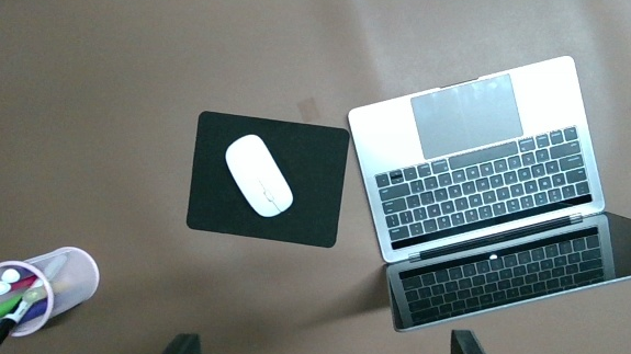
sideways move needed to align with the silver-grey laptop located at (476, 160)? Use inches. 7 in to the right
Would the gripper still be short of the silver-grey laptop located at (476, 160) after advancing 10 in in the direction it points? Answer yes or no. yes
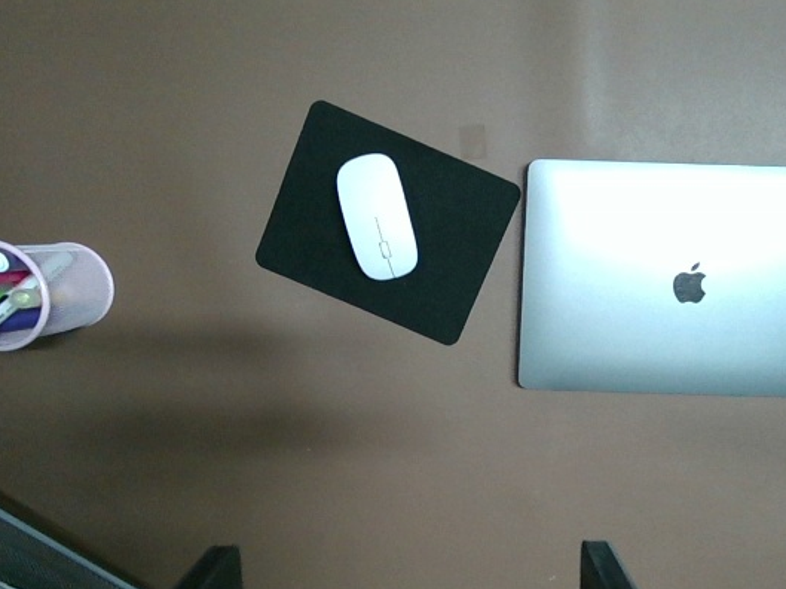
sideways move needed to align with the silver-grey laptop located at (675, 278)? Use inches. 9 in to the right
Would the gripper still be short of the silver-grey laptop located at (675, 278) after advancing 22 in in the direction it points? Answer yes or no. no
